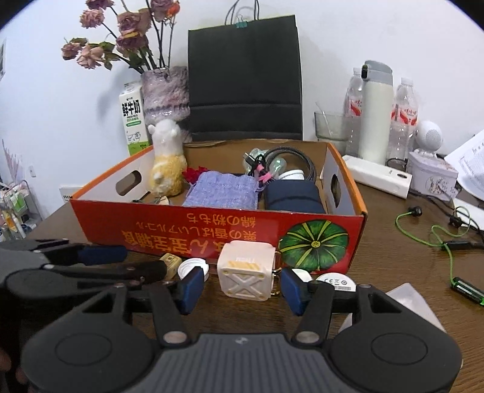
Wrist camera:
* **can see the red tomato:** No.
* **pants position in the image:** Pants not visible.
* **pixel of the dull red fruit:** Not found.
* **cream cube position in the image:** (245, 272)
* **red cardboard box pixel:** (181, 230)
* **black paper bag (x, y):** (245, 79)
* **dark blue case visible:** Yes.
